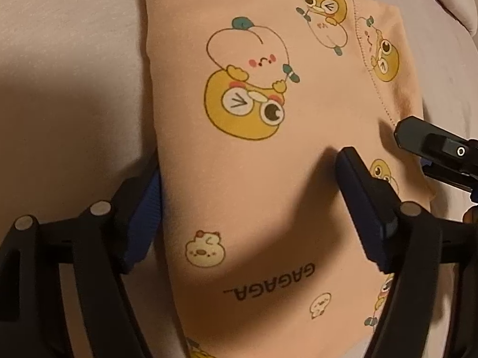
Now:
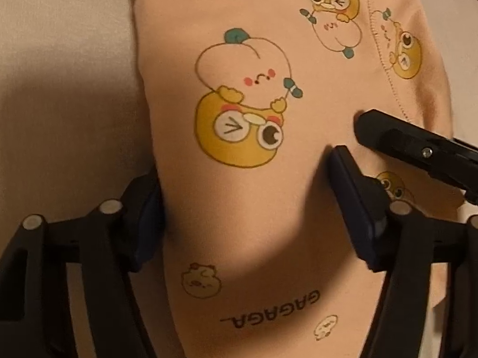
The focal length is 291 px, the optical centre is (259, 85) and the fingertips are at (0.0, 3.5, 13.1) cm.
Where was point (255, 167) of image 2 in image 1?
[258, 140]
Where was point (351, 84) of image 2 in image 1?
[340, 78]
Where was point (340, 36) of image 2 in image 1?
[331, 35]
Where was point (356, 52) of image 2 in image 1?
[343, 51]
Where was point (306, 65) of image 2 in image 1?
[302, 55]
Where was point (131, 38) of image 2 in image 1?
[138, 20]
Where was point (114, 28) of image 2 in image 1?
[123, 10]
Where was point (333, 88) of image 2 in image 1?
[325, 79]
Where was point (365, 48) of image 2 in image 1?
[350, 49]
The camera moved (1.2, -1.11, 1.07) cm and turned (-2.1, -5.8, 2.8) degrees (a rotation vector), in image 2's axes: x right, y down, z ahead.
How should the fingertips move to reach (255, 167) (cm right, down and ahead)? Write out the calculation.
Match in image 1: (258, 140)
Lens distortion: small
Without the rotation = (258, 140) rotated by (2.1, 5.8, -2.8) degrees = (290, 129)
Disparity in y = 129 - 167 = -38 px
Pixels from centre = 129 - 85 = 44 px
Depth = (focal length × move down - pixels from centre × move ahead) / disparity = (291 × (-1.11) - 44 × 1.07) / (-38) = (-323.01 - 47.08) / (-38) = -370.09 / (-38) = 9.7 cm
Right of the camera = (x - centre x) × depth / focal length = (255 - 259) × 9.7 / 291 = -0.1 cm
Down from the camera = (y - centre y) × depth / focal length = (167 - 85) × 9.7 / 291 = 2.7 cm
Offset = (right, down, depth) - fingertips = (-0.1, 2.7, 9.7) - (0.0, 3.5, 13.1) = (-0.1, -0.8, -3.4) cm
Would closing now pinch that exact spot? maybe
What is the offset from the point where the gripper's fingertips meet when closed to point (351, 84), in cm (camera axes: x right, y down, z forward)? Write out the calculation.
Match in image 1: (340, 78)
Lens distortion: small
Without the rotation = (340, 78) rotated by (2.1, 5.8, -2.8) degrees = (372, 62)
Disparity in y = 62 - 84 = -22 px
Pixels from centre = 62 - 85 = -23 px
Depth = (focal length × move down - pixels from centre × move ahead) / disparity = (291 × (-1.11) - (-23) × 1.07) / (-22) = (-323.01 - (-24.61)) / (-22) = -298.4 / (-22) = 13.6 cm
Right of the camera = (x - centre x) × depth / focal length = (351 - 259) × 13.6 / 291 = 4.3 cm
Down from the camera = (y - centre y) × depth / focal length = (84 - 85) × 13.6 / 291 = 0.0 cm
Offset = (right, down, depth) - fingertips = (4.3, 0.0, 13.6) - (0.0, 3.5, 13.1) = (4.3, -3.5, 0.5) cm
Would closing now pinch that exact spot? no
